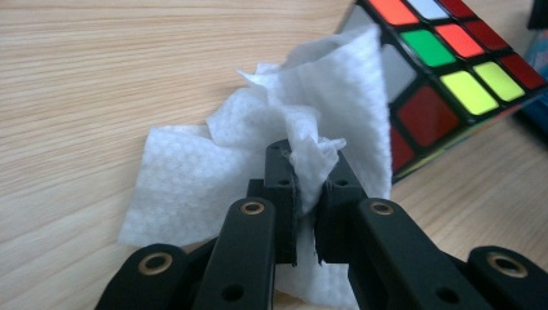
Operator: Am I right that the spot at pixel (141, 292) is closer to the camera than the crumpled white wipe at (194, 187), or not? (Y/N)
Robot: Y
Operator: What's the camera depth reading for the cube at (453, 71)? Give it in millimeters. No need to be exact.
Robot: ~85 mm
Operator: what is distance of the spot at pixel (29, 289) to the camera
Give it in millimeters. No need to be exact.
Robot: ~77 mm
Operator: Is the spot at pixel (503, 92) or is the spot at pixel (158, 94) the farther one from the camera?
Robot: the spot at pixel (158, 94)
Operator: I'd like the distance from the camera to the spot at pixel (241, 145). Give it in millimeters. No need to be exact.
Robot: ~101 mm
Operator: From the camera, how far is the spot at pixel (75, 106)? Give it in millimeters. No need to be exact.
Robot: ~106 mm
Operator: Quick sanity check: the spot at pixel (504, 103) more than 200 mm out from the camera? (Y/N)
Robot: N
Operator: Could you tell me how far apart the crumpled white wipe at (194, 187) and the cube at (453, 71) really are? Give it in millimeters. No need to be exact.
Robot: ~88 mm
